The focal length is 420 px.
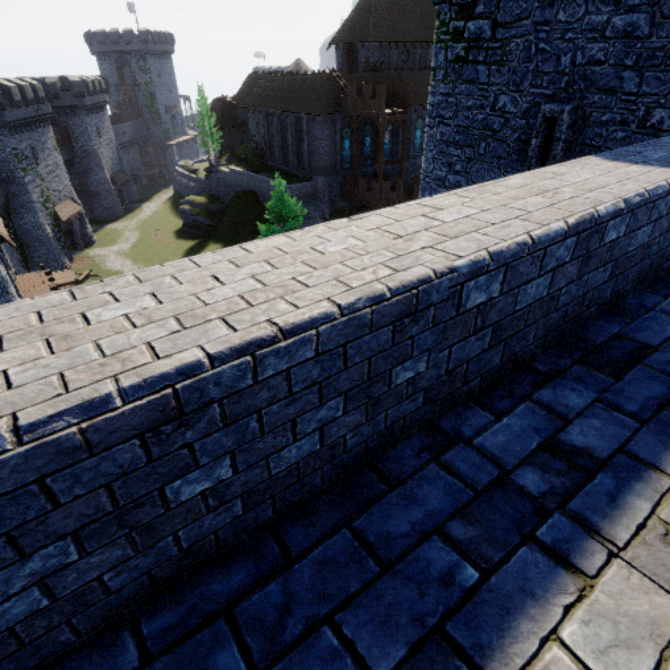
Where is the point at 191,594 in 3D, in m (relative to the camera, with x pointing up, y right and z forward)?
(-1.08, -0.60, 1.72)

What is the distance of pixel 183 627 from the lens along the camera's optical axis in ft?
5.33

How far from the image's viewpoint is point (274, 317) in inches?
64.4

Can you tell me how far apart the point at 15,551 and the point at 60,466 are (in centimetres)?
31

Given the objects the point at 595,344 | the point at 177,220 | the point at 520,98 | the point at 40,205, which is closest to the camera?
the point at 595,344

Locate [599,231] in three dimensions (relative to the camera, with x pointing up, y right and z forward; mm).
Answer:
(692, 1773, 2896)

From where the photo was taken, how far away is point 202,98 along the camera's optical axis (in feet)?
174

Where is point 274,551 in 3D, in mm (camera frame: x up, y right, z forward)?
(-981, -273, 1875)

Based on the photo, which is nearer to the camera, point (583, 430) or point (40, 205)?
point (583, 430)

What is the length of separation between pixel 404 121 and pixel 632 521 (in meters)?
43.8

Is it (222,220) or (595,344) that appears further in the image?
(222,220)

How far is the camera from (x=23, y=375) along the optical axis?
4.39 feet

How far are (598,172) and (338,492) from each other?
3497mm

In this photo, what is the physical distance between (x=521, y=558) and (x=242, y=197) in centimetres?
5239

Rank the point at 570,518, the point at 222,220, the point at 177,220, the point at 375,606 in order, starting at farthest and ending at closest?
the point at 177,220
the point at 222,220
the point at 570,518
the point at 375,606

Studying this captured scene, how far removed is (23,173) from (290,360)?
168 ft

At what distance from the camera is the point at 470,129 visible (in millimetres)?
11768

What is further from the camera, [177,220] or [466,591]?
[177,220]

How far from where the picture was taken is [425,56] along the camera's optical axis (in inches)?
1995

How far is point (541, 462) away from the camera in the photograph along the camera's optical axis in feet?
7.65

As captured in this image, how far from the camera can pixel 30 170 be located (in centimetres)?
4154

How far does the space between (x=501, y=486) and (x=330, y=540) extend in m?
0.95

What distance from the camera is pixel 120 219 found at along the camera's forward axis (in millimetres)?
60787
